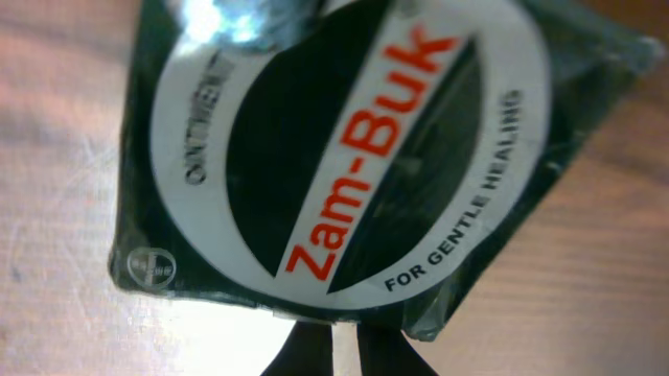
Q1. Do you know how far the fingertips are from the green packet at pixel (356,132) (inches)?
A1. 2.4 inches, roughly.

